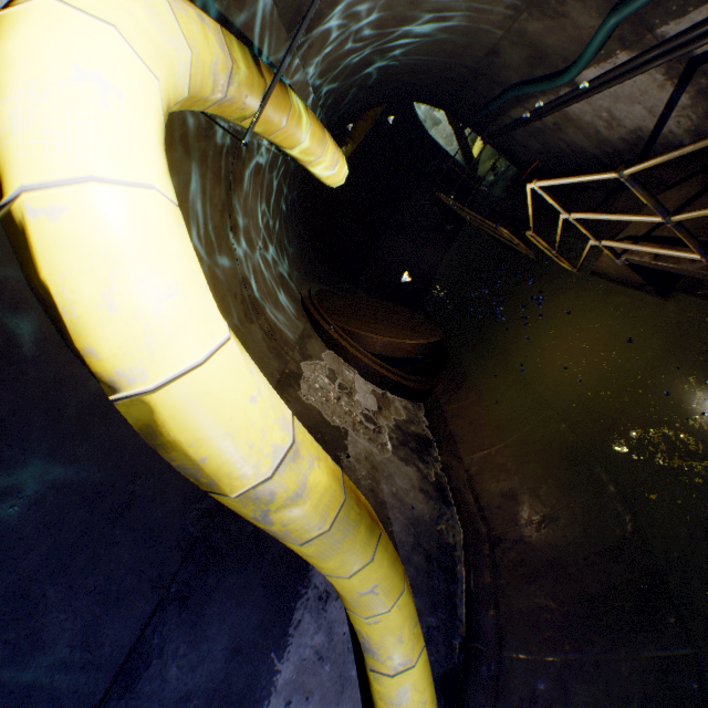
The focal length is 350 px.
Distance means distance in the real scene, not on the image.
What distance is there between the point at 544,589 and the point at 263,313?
4.00 meters

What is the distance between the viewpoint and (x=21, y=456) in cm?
174

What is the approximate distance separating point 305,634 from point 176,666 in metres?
0.85

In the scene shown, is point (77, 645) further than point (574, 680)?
No

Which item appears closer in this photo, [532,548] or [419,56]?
[532,548]

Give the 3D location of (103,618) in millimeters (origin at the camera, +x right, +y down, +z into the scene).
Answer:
(-1418, 1500, 2004)

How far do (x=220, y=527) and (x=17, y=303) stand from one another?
1800 mm

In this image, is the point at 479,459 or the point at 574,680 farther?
the point at 479,459

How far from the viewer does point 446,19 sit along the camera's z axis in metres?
4.07

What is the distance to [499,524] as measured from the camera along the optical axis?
3.85 metres

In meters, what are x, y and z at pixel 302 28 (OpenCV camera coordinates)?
(-0.31, -1.94, 2.11)

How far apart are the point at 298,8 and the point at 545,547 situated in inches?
208

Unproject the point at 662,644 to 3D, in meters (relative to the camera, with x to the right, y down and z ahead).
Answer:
(2.17, 2.05, 2.49)

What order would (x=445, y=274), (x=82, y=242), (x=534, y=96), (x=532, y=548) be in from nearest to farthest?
(x=82, y=242)
(x=532, y=548)
(x=534, y=96)
(x=445, y=274)

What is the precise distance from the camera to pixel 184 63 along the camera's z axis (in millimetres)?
1337

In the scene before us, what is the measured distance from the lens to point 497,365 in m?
6.07

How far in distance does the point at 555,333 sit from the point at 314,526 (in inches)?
206

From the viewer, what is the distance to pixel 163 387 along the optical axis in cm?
99

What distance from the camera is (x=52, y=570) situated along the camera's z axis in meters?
1.86

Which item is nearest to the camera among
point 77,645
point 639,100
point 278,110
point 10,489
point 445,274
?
point 10,489

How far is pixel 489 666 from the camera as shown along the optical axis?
3.02m

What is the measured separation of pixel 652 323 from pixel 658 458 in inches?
67.0

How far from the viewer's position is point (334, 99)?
5672 millimetres
